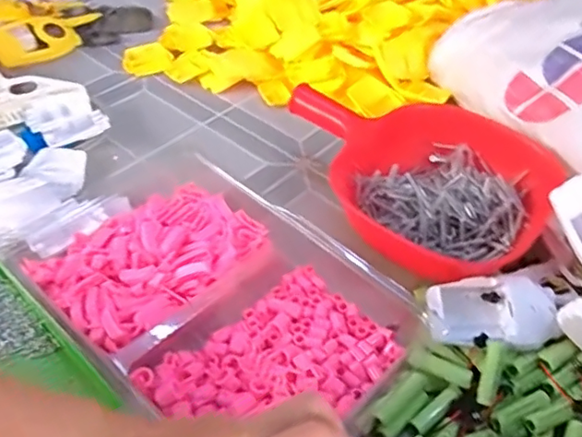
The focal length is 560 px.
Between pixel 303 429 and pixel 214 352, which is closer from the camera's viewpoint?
pixel 303 429

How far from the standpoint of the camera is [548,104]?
0.581m

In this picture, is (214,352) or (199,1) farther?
(199,1)

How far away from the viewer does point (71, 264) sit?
19.39 inches

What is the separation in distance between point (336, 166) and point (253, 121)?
20.2 centimetres

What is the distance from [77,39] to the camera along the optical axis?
80.8 centimetres

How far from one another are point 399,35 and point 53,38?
465 mm

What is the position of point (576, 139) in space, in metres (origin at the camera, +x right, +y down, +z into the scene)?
(0.290, -0.080, 0.550)

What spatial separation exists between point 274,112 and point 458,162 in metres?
0.246

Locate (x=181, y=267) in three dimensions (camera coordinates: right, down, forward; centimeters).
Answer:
(-9.4, 4.3, 49.3)

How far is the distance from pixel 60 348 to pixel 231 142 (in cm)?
31.1

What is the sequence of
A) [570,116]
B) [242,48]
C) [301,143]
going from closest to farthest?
[570,116], [301,143], [242,48]

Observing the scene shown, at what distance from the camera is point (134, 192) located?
1.875 feet

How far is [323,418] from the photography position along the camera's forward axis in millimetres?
290

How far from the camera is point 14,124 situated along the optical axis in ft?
2.196

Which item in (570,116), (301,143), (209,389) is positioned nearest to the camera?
(209,389)

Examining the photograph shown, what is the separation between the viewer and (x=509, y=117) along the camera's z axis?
61.8 centimetres

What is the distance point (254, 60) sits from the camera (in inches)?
29.71

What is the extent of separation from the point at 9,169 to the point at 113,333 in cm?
26.1

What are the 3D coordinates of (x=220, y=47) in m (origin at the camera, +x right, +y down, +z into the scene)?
(-0.095, -0.234, 0.785)

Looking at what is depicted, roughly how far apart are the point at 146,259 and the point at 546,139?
41.9cm

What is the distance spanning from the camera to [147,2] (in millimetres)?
906
